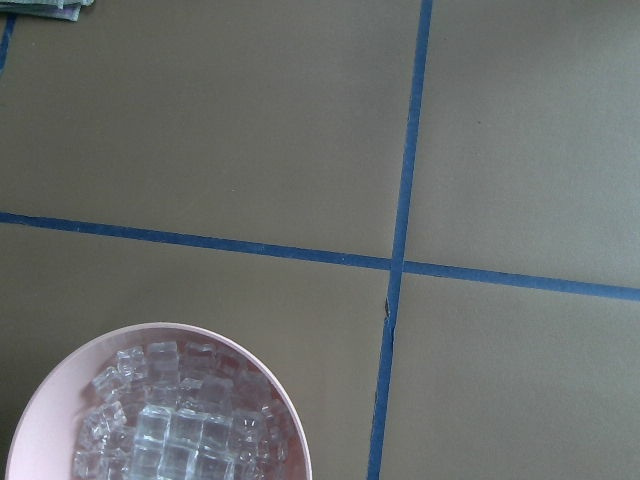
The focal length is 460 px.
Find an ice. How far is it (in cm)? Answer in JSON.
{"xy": [110, 382], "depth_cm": 34.9}
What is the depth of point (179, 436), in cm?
33.7
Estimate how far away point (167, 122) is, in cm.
43.2
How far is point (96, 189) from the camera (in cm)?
42.8
